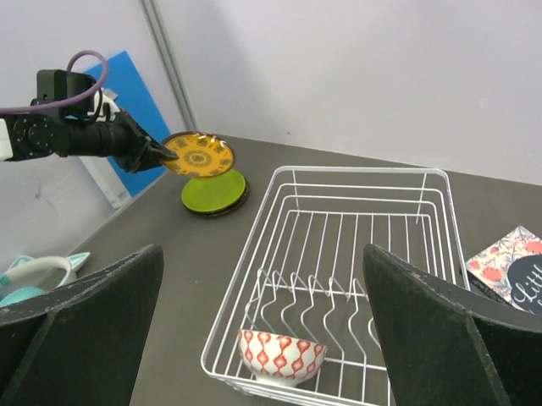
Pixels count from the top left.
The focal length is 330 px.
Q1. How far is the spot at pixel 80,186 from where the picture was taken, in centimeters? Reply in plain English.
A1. The range from the camera to the spot at pixel 80,186 is 80.7 centimeters.

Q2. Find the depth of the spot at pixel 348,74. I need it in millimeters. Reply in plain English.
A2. The camera is separated from the spot at pixel 348,74 by 719 millimeters.

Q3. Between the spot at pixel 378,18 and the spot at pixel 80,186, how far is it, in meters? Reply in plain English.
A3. The direct distance between the spot at pixel 80,186 and the spot at pixel 378,18 works out to 0.761 meters.

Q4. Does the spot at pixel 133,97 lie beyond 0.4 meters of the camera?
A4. yes

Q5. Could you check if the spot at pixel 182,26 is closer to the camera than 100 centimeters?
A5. yes

